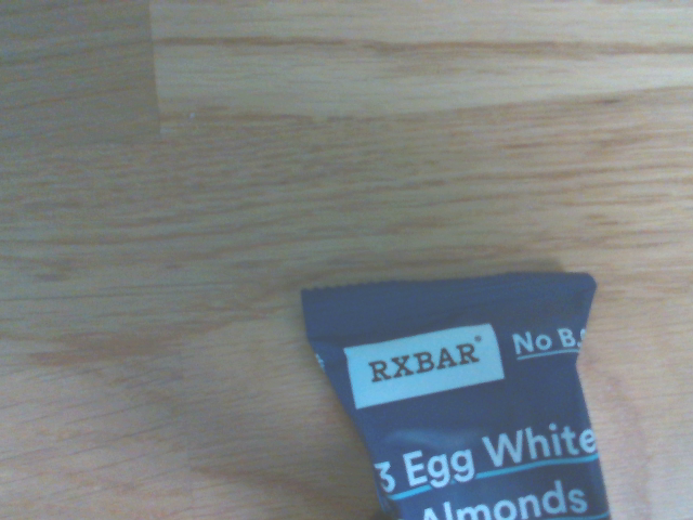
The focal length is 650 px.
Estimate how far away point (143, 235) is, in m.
0.157
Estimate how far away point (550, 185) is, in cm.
16.2
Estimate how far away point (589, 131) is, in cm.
16.3
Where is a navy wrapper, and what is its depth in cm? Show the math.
Position in the image: (476, 402)
Endpoints: (345, 410), (583, 395)
Apparent span = √((583 - 345)² + (410 - 395)²) = 238 px
Actual span ≈ 5.2 cm
Depth = focal length × actual span / apparent span = 650 × 5.2 / 238 = 14.2 cm
